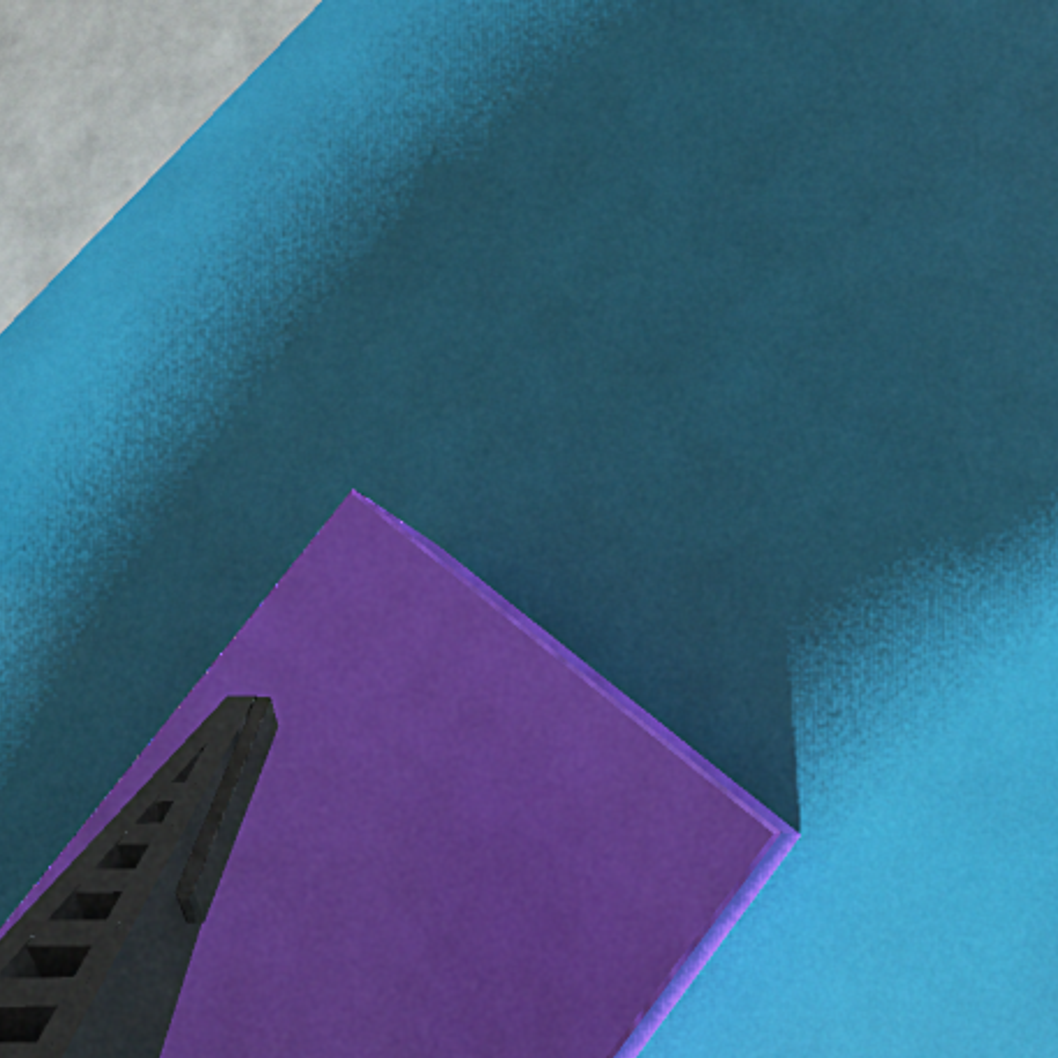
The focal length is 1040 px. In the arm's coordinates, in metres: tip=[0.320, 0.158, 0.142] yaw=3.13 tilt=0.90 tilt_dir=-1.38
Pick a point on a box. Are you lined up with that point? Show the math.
Box: pixel (438, 853)
Spot straight below the gripper: (750, 749)
Error right in the picture ~ -0.046 m
Error up in the picture ~ -0.019 m
Picture right, in the arm's axes = (cos(yaw), sin(yaw)) = (cos(3.13), sin(3.13)) = (-1.000, 0.012)
Picture up, in the arm's axes = (-sin(yaw), cos(yaw)) = (-0.012, -1.000)
Move = error right * picture right + error up * picture up = -0.046 * (-1.000, 0.012) + (-0.019) * (-0.012, -1.000) = (0.046, 0.018) m
Target = tip + move = (0.320, 0.158) + (0.046, 0.018) = (0.366, 0.176) m
Distance to move = sqrt(0.046**2 + 0.018**2) = 0.049 m
Lined up (within 0.02 m)? 0.049 >= 0.02, so no
